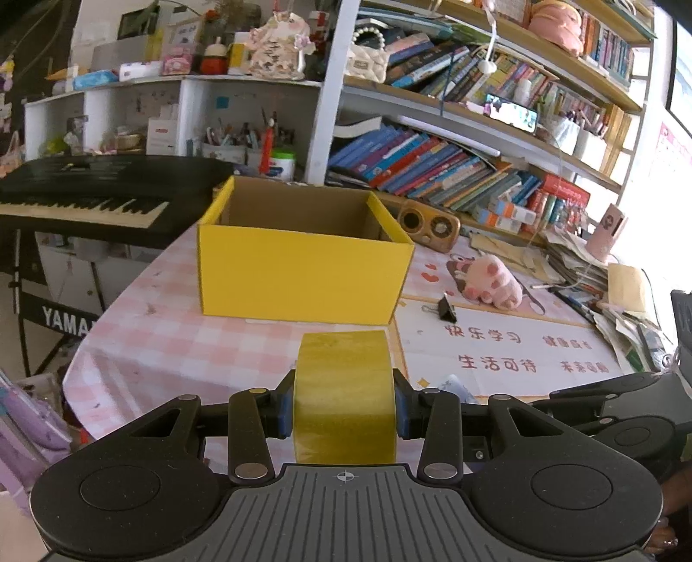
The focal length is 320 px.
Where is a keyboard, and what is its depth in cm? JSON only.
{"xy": [87, 194], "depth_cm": 56.0}
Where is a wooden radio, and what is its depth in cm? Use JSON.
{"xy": [427, 225], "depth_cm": 65.6}
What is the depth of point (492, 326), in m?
0.47
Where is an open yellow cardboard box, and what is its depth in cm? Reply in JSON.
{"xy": [302, 263], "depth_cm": 34.1}
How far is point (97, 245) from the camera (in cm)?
87.7
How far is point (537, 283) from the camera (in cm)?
66.7
